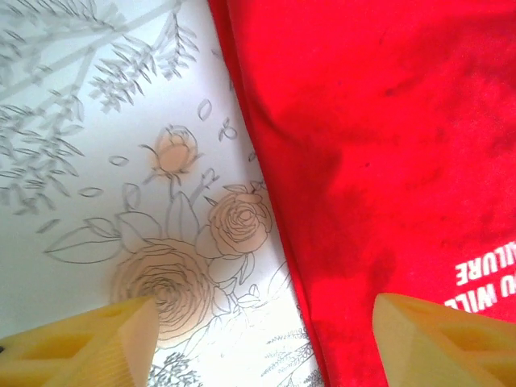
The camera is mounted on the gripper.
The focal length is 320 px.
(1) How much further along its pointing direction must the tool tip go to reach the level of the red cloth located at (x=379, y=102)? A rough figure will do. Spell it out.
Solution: Seven centimetres.
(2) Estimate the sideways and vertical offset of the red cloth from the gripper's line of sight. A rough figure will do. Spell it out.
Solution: Five centimetres to the right / five centimetres up.
